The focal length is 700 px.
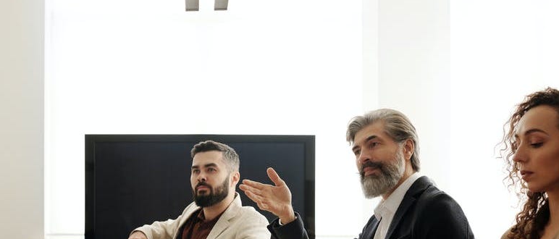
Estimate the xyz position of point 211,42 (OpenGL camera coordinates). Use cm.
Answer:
(-50, 56, -507)

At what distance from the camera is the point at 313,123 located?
5.10 meters

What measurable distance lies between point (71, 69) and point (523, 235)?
11.9ft

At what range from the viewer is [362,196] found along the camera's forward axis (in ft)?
16.2

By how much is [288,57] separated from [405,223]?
255 cm

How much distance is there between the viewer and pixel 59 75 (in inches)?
193

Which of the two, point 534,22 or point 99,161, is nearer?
point 99,161

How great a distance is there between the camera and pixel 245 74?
5087 mm

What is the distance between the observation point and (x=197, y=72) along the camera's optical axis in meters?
5.06

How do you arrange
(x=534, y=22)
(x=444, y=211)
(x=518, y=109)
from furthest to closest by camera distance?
(x=534, y=22) → (x=444, y=211) → (x=518, y=109)

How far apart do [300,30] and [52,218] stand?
2230mm

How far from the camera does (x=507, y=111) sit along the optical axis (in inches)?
187

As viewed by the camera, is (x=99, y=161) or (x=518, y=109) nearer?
(x=518, y=109)

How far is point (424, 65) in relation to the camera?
4.76 m

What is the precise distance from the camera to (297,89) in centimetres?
510

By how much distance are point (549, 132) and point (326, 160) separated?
315 centimetres

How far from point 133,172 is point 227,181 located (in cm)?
52

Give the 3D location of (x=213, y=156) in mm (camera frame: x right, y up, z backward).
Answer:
(-345, -191, -3643)

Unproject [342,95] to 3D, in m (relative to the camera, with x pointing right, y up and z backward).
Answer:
(0.45, 0.17, -5.10)

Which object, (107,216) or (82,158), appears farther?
(82,158)

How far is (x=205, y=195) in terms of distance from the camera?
355cm

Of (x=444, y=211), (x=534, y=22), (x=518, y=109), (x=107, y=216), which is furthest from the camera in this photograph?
(x=534, y=22)

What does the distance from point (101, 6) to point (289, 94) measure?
4.89ft
